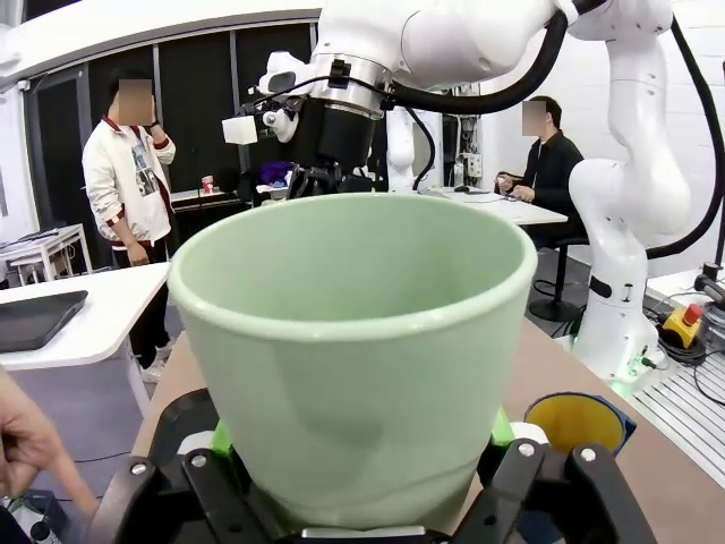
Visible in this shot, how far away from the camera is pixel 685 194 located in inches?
19.82

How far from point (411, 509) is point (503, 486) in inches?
0.92

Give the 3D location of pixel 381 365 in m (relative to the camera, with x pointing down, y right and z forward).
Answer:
(0.013, 0.003, 0.063)

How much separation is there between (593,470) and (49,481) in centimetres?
214.3

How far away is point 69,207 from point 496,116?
4.980 metres

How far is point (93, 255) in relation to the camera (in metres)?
3.821

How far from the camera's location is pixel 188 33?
3548 millimetres

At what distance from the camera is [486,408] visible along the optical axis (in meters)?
0.083

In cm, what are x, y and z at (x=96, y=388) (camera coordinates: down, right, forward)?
(67.0, -163.7, 210.6)

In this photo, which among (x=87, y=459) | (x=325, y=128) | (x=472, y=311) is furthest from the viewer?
(x=87, y=459)

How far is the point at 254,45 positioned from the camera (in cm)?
382.2

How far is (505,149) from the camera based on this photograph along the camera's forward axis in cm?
416.0

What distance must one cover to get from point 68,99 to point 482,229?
5105 mm

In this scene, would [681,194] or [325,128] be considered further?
[681,194]

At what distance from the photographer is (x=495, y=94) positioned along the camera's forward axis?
1.128 feet

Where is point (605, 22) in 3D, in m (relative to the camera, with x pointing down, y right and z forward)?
(-0.397, 0.376, 0.459)

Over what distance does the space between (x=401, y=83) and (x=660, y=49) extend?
0.513 meters

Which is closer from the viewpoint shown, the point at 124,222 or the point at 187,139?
the point at 124,222

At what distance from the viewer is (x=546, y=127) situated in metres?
2.335

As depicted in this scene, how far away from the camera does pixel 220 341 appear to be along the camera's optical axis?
0.221 ft

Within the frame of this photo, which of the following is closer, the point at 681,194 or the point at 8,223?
the point at 681,194

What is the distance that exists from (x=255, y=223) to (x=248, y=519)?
0.080m

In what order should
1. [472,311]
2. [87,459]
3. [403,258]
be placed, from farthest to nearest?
[87,459], [403,258], [472,311]
